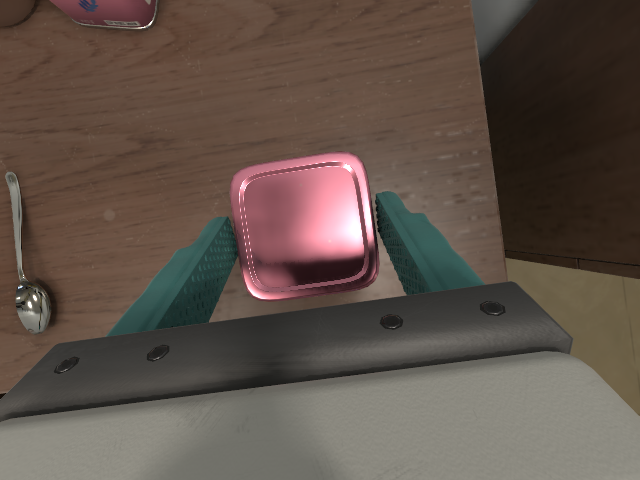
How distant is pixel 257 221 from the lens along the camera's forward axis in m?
0.178

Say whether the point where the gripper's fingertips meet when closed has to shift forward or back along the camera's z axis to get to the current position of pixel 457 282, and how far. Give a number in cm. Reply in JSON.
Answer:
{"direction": "back", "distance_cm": 9.2}

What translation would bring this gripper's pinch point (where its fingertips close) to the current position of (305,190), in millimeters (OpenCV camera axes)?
(1, -18, -9)

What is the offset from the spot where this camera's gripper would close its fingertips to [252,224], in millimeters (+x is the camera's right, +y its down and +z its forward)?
(-28, 1, -7)

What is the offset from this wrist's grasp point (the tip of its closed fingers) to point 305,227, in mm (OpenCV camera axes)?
(1, 2, -9)

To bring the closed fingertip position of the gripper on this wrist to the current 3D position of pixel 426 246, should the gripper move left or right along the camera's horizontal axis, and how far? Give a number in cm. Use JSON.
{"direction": "right", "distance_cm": 4.6}

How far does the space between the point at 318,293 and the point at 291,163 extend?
7.2 centimetres

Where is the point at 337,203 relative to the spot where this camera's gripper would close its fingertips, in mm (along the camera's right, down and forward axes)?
(18, -11, -10)

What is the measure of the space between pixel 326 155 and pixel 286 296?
0.259 ft

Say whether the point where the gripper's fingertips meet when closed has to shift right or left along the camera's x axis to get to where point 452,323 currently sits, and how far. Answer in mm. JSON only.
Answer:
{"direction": "right", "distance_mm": 35}

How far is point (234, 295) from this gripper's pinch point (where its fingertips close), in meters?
0.123

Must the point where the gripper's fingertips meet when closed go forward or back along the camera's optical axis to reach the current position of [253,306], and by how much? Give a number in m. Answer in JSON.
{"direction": "forward", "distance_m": 0.089}

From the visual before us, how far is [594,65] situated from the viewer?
438mm

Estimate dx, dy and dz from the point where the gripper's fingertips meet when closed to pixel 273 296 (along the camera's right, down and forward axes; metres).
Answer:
(-0.017, 0.040, -0.007)

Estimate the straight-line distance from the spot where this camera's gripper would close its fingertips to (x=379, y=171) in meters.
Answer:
0.109

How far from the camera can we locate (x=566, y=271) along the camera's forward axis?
103.9cm

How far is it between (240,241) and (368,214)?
0.071m

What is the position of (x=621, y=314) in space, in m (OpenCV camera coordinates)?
(0.956, 0.236, 1.035)

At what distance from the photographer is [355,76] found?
26.5 centimetres

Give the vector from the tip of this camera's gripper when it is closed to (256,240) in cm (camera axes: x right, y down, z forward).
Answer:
(-2.6, 0.9, -0.7)
